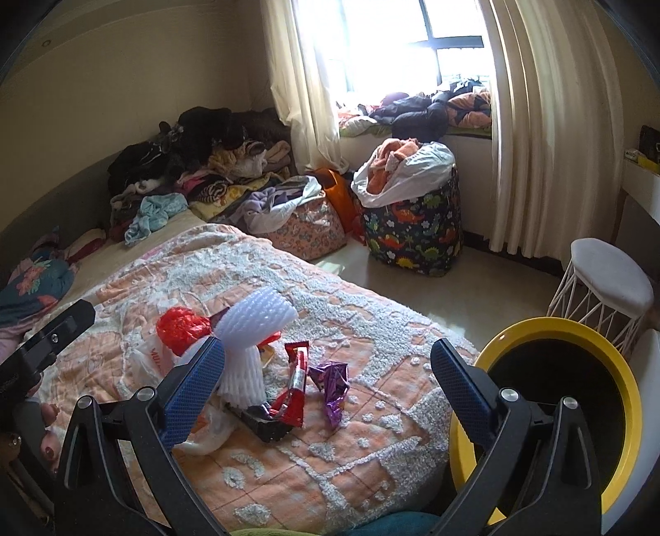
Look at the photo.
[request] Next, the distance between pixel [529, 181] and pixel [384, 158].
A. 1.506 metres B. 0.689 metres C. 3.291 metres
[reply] B. 0.689 metres
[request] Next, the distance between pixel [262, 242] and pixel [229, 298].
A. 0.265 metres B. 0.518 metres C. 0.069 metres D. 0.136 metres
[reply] A. 0.265 metres
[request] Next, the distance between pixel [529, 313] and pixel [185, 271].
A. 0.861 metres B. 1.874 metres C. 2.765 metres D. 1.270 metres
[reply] D. 1.270 metres
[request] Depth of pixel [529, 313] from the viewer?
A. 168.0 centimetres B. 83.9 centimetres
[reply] B. 83.9 centimetres
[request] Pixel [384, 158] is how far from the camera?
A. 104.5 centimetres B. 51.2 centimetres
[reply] A. 104.5 centimetres
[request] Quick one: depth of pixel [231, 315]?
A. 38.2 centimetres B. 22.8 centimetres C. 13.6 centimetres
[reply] B. 22.8 centimetres
